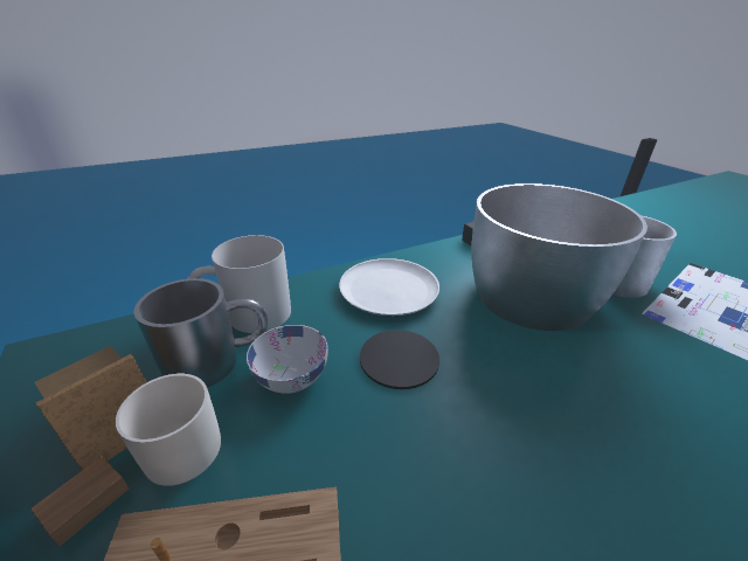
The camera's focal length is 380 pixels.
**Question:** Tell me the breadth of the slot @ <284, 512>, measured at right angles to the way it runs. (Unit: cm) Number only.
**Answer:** 0.6

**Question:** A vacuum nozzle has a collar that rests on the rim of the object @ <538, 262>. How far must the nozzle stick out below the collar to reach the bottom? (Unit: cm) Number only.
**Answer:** 12.7

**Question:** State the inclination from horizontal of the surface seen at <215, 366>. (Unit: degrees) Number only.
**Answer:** 87

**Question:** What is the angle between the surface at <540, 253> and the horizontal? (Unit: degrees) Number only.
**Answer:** 89

